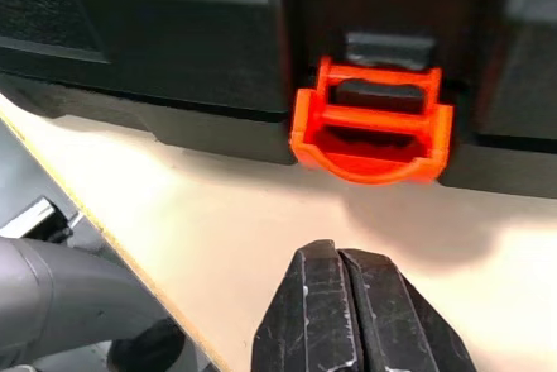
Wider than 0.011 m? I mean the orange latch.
yes
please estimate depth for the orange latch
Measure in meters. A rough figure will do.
Depth: 0.09 m.
